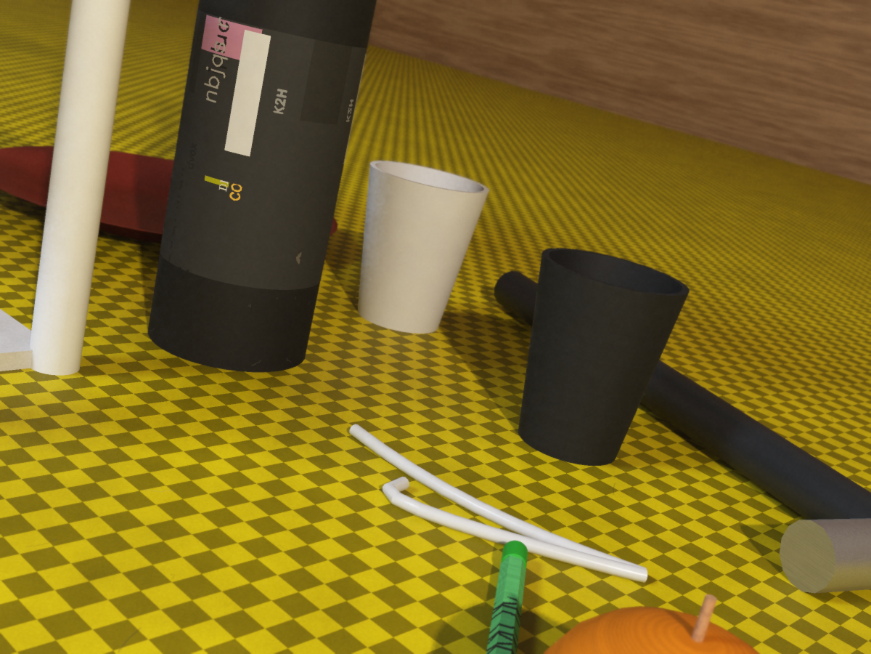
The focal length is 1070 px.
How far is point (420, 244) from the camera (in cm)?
57.8
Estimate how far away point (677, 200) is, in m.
1.48
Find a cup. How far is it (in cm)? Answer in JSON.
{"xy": [593, 352], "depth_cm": 44.8}
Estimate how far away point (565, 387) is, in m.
0.46
